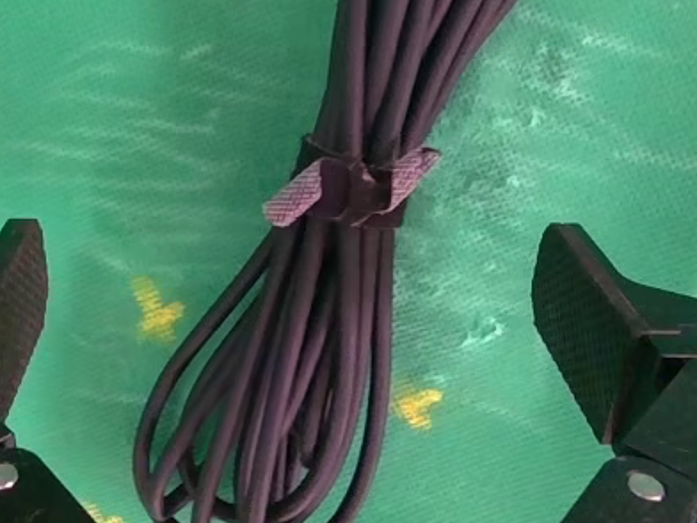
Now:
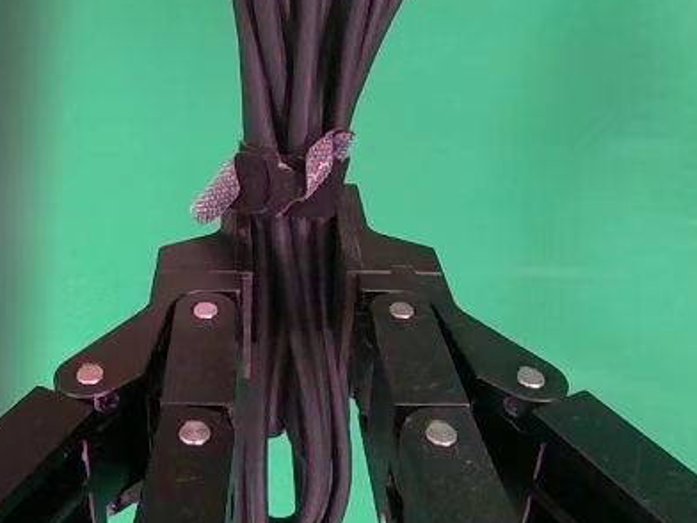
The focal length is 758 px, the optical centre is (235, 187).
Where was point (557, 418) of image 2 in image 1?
on the gripper
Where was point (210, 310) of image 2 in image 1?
on the gripper
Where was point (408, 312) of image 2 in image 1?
on the gripper
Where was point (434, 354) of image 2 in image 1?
on the gripper
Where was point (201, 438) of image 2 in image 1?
on the gripper
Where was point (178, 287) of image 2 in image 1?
on the gripper
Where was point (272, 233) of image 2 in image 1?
moved
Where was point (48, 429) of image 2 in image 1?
on the gripper
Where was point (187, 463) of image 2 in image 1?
on the gripper
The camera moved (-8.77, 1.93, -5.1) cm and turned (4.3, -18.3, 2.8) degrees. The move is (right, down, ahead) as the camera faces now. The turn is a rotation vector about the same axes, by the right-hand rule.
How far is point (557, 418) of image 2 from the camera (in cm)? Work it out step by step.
Match in image 1: it moves with the camera, so can't triangulate
Depth ≈ 9.6 cm
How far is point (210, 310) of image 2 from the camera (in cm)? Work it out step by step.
Match in image 1: it moves with the camera, so can't triangulate
Depth ≈ 11.8 cm
